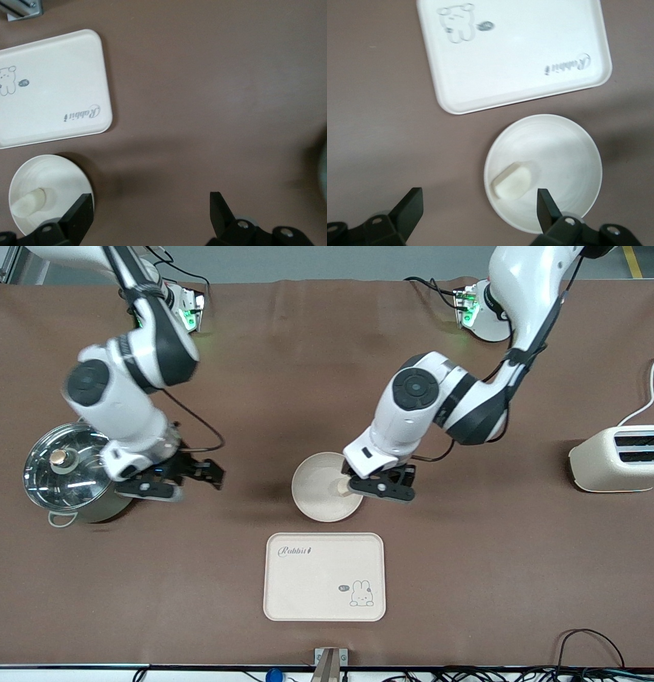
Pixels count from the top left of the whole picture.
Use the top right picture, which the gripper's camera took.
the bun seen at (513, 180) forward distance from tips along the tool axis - 14.4 cm.
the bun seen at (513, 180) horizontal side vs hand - Right.
